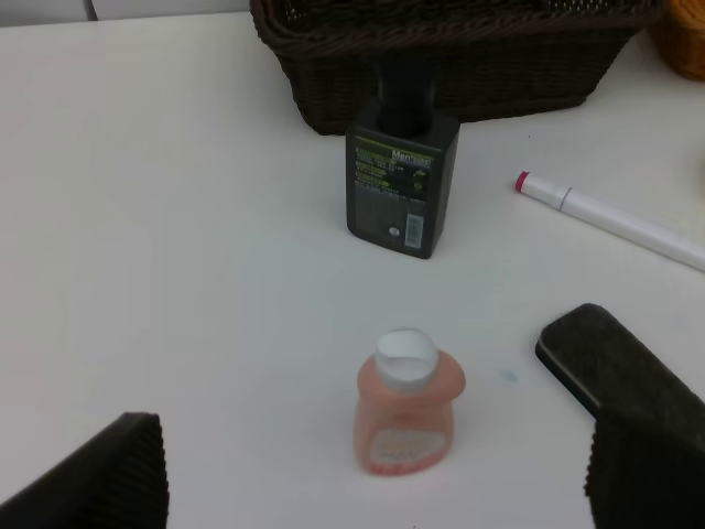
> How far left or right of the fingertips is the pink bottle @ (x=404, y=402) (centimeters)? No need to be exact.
right 2 cm
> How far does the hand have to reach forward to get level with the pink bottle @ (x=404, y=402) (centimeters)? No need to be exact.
~16 cm
